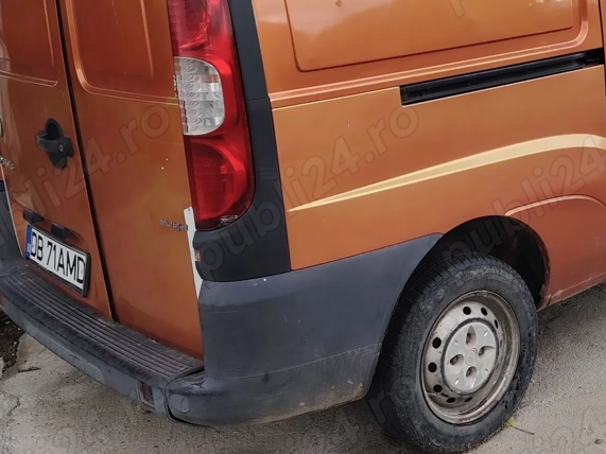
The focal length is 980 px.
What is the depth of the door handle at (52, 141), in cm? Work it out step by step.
Edge pixels: (39, 131), (66, 166)
Actual size ~ 12.7 cm
Size in pixels = sqrt((66 - 39)**2 + (166 - 131)**2) = 44 px
Depth = focal length * actual size / size in pixels = 980 * 12.7 / 44 = 282.9 cm
